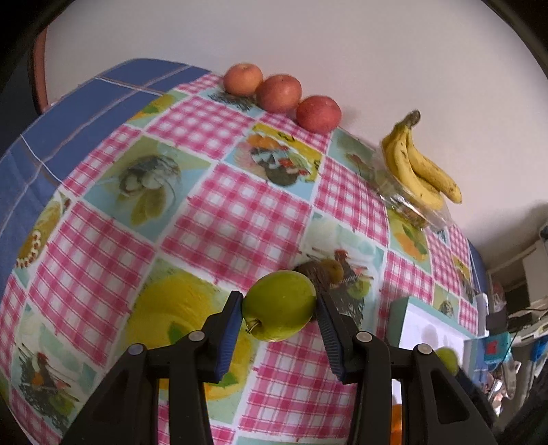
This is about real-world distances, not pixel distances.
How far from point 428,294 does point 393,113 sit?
0.35m

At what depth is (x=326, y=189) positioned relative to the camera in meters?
0.27

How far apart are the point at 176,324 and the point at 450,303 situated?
43.0 centimetres

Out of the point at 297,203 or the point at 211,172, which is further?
the point at 297,203

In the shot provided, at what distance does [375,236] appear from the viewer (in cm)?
26.8

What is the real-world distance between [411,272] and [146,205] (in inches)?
13.92

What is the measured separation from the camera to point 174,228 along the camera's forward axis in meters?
0.18

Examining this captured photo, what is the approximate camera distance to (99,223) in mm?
153

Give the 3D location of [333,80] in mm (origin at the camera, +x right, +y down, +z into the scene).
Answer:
(109, -313, 314)

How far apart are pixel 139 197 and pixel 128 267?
76 mm

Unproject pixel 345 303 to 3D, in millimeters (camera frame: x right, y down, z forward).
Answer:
(74, 69, 216)

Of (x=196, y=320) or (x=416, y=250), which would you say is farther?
(x=416, y=250)

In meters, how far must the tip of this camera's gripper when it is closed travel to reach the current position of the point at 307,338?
0.09

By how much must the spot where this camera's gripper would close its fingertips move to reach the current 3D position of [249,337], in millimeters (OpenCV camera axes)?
(-24, 49, 38)

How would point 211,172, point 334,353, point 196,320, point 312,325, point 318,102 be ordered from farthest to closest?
point 318,102 > point 211,172 > point 312,325 > point 196,320 > point 334,353

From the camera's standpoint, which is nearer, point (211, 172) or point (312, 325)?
point (312, 325)

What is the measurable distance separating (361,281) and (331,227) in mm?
76

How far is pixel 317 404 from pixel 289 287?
5.77 inches

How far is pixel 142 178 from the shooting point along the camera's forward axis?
190 mm

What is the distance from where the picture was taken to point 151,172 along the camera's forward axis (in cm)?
19.7

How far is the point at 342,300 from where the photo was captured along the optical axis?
0.22 metres

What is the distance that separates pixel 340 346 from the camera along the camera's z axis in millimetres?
69

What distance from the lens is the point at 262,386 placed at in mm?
151

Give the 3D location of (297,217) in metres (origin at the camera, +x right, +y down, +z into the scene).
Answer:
(0.023, -0.027, 0.237)

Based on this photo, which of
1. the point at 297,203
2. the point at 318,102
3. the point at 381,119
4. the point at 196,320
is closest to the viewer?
the point at 196,320

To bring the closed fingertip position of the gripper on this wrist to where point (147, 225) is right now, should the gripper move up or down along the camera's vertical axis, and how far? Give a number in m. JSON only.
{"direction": "up", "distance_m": 0.049}

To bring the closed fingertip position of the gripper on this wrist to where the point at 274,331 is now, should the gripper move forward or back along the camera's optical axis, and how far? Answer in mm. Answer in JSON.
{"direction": "back", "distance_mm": 27}
